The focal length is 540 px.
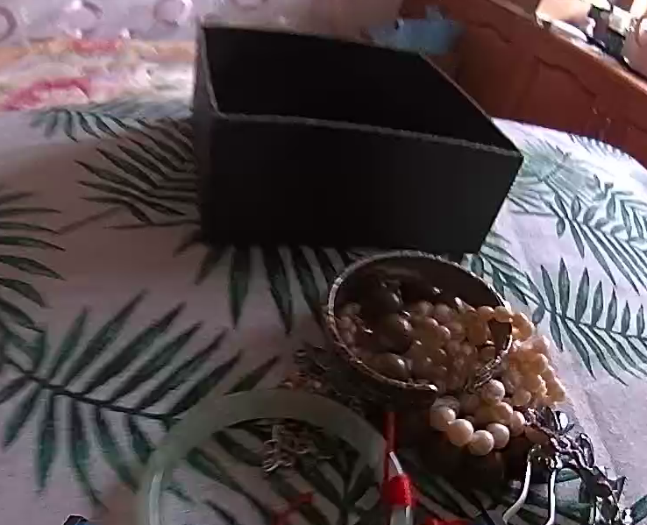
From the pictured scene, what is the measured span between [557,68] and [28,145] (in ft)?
5.315

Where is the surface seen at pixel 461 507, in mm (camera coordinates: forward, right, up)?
(146, 43, -71)

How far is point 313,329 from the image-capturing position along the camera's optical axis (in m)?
0.190

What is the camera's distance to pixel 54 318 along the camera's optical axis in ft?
0.550

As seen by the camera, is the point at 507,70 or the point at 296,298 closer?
the point at 296,298

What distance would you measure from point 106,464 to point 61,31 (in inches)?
79.31

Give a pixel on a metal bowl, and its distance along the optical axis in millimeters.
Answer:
(408, 316), 177 millimeters

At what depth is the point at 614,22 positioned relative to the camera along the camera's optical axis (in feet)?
5.172

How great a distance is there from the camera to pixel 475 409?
0.156 metres

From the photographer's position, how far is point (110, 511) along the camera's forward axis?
0.122 metres

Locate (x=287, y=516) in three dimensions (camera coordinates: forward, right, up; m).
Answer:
(0.133, -0.009, -0.068)

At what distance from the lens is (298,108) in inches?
11.78

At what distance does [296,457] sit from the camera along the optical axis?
0.484ft

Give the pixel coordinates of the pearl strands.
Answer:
(479, 369)

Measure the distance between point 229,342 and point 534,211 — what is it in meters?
0.211

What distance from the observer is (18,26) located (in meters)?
1.595

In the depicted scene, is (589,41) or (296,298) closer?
(296,298)

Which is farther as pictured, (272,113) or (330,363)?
(272,113)

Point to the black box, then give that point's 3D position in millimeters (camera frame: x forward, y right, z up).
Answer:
[347,185], at (206, 9, 30)

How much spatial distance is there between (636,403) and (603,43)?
182.3cm

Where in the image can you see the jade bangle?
(277, 514)
